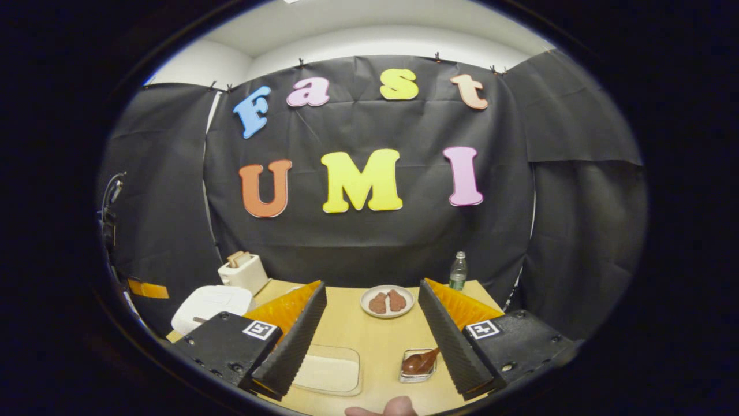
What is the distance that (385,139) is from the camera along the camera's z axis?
0.83m

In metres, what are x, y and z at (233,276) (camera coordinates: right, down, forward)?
(-0.546, 0.295, 0.548)

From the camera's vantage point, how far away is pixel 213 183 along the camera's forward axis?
2.596 feet

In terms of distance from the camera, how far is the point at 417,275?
834mm

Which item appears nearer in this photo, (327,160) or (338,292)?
(338,292)

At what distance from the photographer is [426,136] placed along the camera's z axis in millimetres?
805

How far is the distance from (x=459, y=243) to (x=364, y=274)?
48.7 centimetres

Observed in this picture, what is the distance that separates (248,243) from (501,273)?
1427mm

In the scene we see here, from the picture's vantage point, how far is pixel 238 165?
0.80 metres

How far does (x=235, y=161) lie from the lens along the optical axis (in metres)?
0.79

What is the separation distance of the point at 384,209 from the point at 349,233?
0.666 ft

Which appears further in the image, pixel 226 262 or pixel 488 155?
pixel 226 262

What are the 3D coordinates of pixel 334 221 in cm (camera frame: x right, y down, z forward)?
(-16.5, 5.4, 85.3)

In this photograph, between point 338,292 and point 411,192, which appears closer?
point 338,292

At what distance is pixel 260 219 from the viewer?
84.5 cm

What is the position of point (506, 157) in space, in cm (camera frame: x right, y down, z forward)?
(72.8, -32.7, 75.4)

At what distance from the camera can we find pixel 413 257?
828mm

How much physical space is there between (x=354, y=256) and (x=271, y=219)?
468mm

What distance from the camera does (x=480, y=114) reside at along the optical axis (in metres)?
0.76

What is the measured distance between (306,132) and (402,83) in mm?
607

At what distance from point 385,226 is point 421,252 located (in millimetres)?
223
